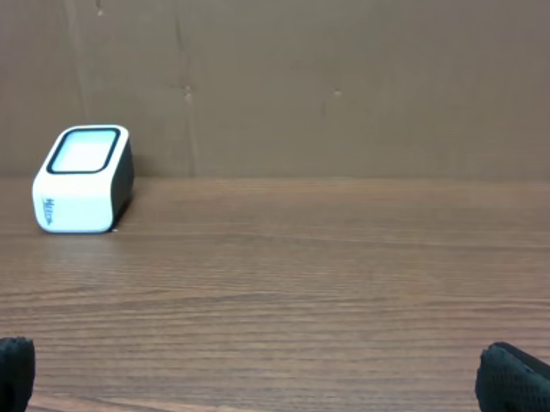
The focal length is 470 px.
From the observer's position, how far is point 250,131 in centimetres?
61.1

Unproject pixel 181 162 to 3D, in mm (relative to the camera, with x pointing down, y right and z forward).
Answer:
(-60, -130, 641)

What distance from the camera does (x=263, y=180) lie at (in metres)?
0.631

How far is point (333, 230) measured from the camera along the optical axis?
0.503 metres

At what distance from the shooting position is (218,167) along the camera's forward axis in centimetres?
63.9

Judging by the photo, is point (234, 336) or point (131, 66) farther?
point (131, 66)

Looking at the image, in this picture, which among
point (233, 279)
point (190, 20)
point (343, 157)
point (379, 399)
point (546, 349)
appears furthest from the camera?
point (343, 157)

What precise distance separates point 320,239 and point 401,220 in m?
0.098

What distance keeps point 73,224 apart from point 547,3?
57.5 centimetres

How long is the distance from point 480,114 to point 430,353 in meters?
0.346

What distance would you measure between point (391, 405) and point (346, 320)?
83mm

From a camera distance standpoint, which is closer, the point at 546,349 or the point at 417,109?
the point at 546,349

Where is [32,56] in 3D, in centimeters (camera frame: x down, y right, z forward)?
(-19.7, -32.0, 59.4)

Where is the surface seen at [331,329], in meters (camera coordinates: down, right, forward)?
(0.096, 0.043, 0.369)

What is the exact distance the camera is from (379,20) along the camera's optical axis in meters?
0.537

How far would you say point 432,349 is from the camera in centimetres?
34.7

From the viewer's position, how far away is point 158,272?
1.453ft

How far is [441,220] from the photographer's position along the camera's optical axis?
516 millimetres

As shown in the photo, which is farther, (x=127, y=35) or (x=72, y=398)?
(x=127, y=35)

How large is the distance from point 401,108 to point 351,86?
68 mm

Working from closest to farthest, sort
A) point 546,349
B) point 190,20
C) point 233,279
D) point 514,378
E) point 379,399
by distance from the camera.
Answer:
point 514,378 → point 379,399 → point 546,349 → point 233,279 → point 190,20

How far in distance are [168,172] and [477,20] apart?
0.430m

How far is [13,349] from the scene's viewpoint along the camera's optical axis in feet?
0.289
